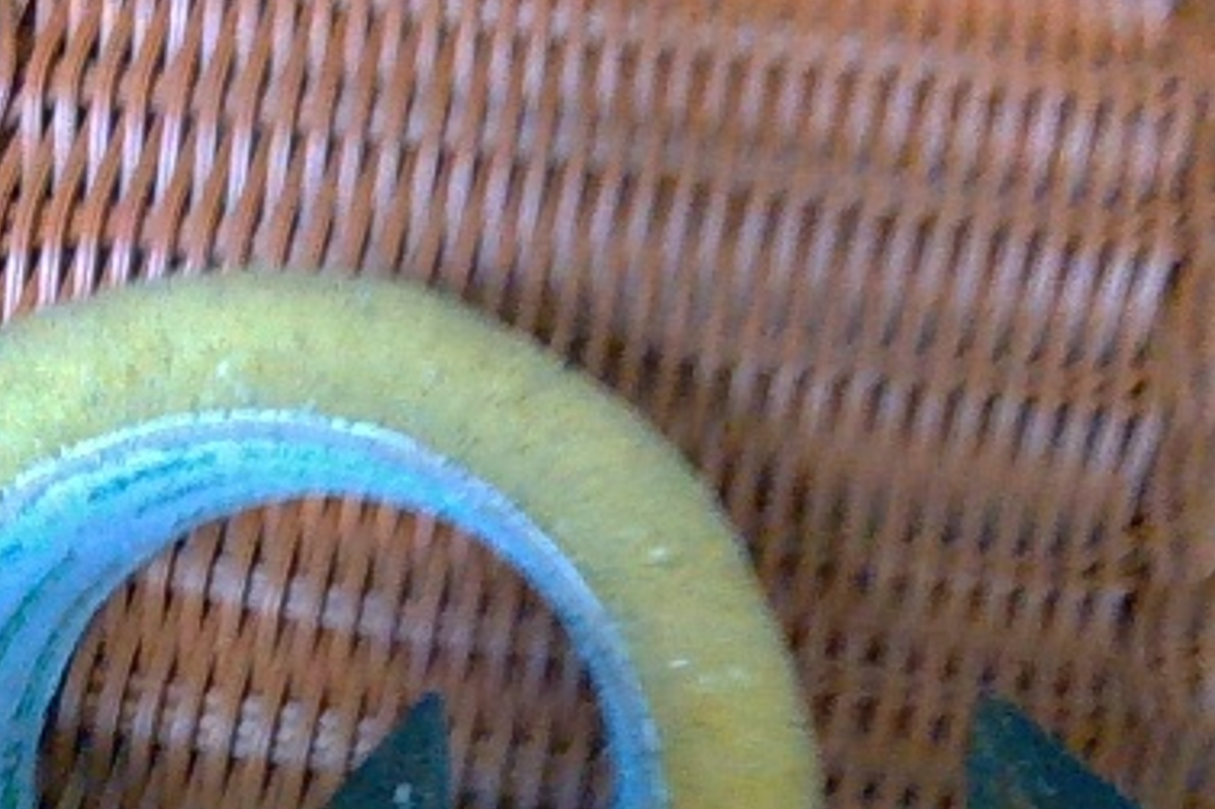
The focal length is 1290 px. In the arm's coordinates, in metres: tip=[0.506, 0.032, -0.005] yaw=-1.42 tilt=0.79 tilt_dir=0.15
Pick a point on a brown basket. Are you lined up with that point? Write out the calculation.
Brown basket: at (1023, 85)
Where the gripper would land if lowered vertically: (663, 733)
Offset right in the image: about 0.054 m
Offset up in the image: about 0.092 m
Image right, in the arm's axes = (cos(yaw), sin(yaw)) = (cos(-1.42), sin(-1.42)) = (0.150, -0.989)
Image up, in the arm's axes = (-sin(yaw), cos(yaw)) = (0.989, 0.150)
Move = offset right * image right + offset up * image up = 0.054 * (0.150, -0.989) + 0.092 * (0.989, 0.150) = (0.099, -0.040) m
Goal = tip + move = (0.506, 0.032) + (0.099, -0.040) = (0.605, -0.008) m
Length of the move = sqrt(0.099^2 + (-0.040)^2) = 0.107 m
Lined up (within 0.02 m)? 0.107 >= 0.02, so no
